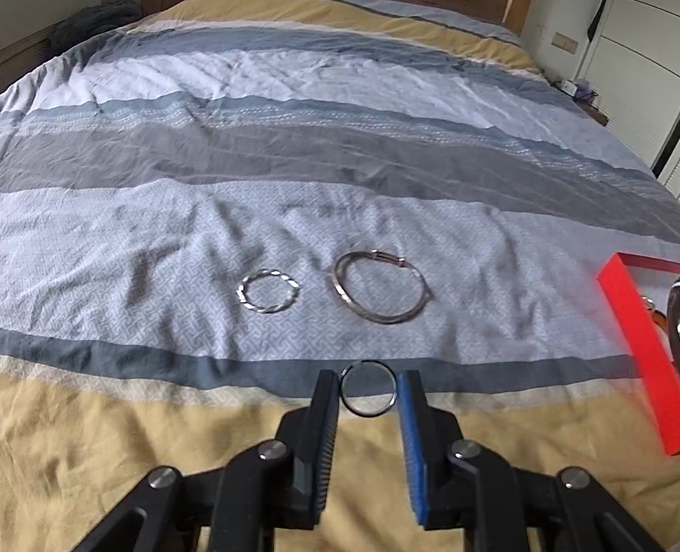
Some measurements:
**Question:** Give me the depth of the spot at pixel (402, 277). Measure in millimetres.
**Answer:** Its depth is about 279 millimetres.

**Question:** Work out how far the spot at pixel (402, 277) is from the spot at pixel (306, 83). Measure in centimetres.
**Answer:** Estimated: 45.9 centimetres.

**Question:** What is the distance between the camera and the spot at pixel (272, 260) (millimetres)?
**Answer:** About 270 millimetres from the camera.

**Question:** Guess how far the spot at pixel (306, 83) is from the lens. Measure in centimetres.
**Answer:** That's 57.2 centimetres.

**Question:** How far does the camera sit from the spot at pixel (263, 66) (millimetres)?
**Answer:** The spot at pixel (263, 66) sits about 624 millimetres away.

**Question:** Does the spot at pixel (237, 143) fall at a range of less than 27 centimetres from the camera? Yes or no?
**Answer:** No.

